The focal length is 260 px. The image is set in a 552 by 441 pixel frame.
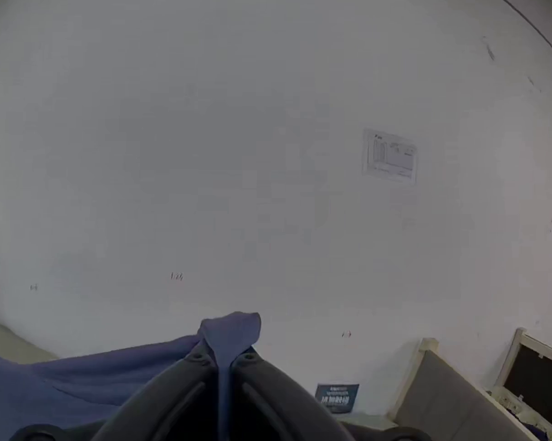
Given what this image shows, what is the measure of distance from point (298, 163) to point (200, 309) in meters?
0.57

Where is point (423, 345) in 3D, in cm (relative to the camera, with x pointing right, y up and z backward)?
(58.5, -45.8, -82.7)

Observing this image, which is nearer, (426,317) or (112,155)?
(112,155)

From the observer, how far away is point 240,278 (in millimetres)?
797

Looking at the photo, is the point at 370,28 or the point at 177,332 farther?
the point at 370,28

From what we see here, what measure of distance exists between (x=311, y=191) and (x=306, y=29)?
2.047 ft

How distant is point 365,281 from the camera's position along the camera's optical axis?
84.8 centimetres

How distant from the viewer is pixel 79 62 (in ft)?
2.30

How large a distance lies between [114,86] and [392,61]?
1067 millimetres

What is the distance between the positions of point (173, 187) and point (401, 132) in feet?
2.69

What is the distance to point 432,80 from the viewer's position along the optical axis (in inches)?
34.64

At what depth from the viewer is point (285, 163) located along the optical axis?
80.8 centimetres

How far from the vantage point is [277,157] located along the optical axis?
80.5cm

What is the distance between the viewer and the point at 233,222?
79.1 centimetres

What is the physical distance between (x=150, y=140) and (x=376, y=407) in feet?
4.44

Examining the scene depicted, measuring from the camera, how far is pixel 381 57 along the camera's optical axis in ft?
2.79

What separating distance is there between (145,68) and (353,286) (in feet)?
3.45

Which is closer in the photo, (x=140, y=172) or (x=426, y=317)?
(x=140, y=172)

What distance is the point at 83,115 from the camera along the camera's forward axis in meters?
0.71

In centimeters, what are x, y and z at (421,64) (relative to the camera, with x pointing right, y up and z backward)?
(64.5, 64.8, -87.5)

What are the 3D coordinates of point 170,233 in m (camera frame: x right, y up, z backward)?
(-0.332, -0.041, -0.767)
